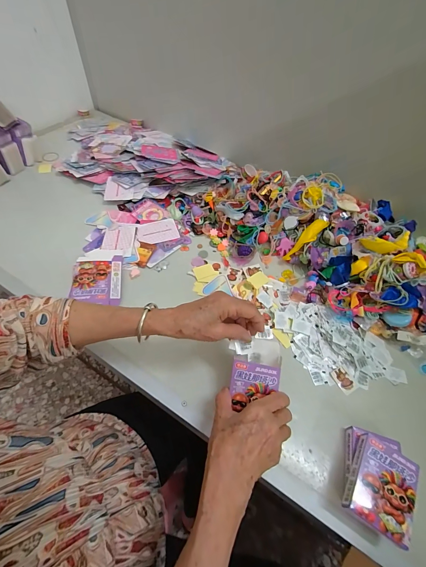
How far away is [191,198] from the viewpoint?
24.74 inches

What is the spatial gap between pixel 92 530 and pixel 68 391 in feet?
2.81

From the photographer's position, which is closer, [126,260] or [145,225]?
[126,260]

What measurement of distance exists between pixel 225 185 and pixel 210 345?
15.07 inches

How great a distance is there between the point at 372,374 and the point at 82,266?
0.55 meters

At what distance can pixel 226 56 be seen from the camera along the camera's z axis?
2.043ft

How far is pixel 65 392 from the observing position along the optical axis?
0.98 metres

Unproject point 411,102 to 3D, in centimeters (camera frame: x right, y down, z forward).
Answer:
(42.6, -38.9, 56.9)

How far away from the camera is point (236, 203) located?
595mm

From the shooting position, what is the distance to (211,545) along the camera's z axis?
245 millimetres

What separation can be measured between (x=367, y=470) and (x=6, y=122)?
93.6 cm

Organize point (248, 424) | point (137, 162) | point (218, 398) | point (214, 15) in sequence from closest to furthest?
point (248, 424)
point (218, 398)
point (214, 15)
point (137, 162)

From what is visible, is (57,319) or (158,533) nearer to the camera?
(57,319)

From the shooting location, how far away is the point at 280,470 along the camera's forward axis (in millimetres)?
359

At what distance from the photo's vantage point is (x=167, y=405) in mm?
395

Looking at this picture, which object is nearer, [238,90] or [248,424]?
[248,424]

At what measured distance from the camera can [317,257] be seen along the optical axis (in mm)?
525

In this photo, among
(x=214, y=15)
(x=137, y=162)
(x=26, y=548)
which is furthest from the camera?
(x=137, y=162)

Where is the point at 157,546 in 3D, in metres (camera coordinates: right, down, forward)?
(-0.073, 0.344, 0.346)

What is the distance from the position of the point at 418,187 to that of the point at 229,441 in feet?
2.46

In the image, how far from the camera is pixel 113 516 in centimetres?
31.9

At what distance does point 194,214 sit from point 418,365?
1.688 ft

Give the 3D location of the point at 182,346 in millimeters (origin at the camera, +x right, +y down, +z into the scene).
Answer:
(-51, 107, 450)
